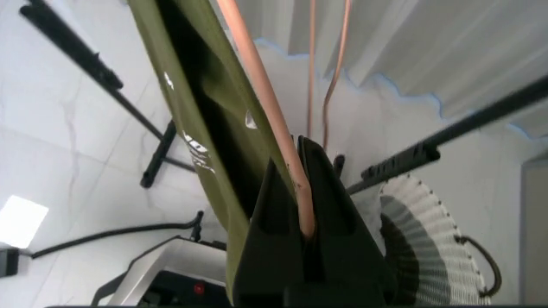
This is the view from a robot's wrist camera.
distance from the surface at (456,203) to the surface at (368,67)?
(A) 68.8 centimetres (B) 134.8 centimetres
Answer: (A)
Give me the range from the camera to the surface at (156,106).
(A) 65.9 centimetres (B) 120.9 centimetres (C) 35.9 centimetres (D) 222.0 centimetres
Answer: (B)
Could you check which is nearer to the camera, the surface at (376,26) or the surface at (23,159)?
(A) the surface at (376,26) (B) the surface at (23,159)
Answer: (A)
